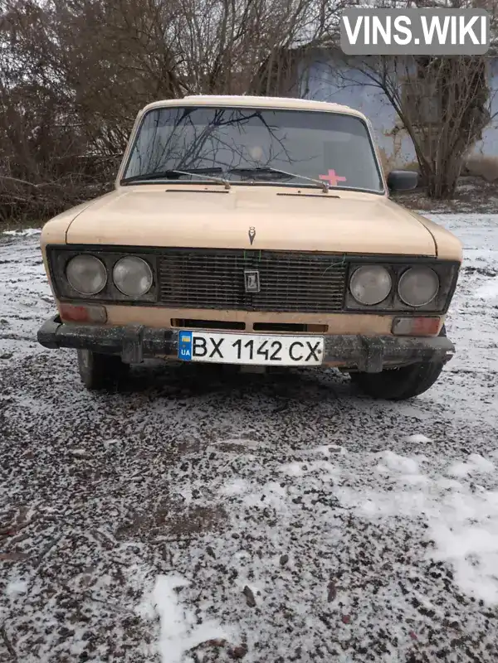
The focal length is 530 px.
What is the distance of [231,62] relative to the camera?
11.5m

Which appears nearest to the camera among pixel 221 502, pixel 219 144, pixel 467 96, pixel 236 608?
pixel 236 608

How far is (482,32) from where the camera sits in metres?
13.1

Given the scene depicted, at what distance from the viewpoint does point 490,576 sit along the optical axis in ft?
5.70

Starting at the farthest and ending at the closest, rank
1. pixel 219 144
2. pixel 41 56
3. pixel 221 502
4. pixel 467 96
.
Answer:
pixel 467 96 → pixel 41 56 → pixel 219 144 → pixel 221 502

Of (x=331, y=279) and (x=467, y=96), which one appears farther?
(x=467, y=96)

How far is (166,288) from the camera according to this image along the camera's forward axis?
96.3 inches

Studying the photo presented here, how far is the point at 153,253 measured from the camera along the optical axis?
2.38 metres

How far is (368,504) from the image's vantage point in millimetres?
2090

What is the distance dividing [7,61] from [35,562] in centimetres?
1061

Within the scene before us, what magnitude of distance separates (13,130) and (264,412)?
9.25 m

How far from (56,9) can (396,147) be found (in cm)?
966

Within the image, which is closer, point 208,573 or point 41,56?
point 208,573

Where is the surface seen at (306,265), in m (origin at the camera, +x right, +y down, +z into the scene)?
(0.26, -0.29, 2.38)

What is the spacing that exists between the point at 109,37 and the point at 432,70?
7.89m

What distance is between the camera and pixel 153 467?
2.31 meters

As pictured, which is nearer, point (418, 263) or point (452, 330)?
point (418, 263)

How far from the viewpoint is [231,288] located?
2416 mm

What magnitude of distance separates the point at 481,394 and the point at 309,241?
160 cm

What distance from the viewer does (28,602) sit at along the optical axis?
1596mm

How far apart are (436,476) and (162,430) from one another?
1.29 metres

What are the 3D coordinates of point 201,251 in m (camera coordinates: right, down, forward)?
(-0.21, -0.35, 2.35)

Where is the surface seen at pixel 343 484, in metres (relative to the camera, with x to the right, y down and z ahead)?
(0.39, 0.64, 2.22)
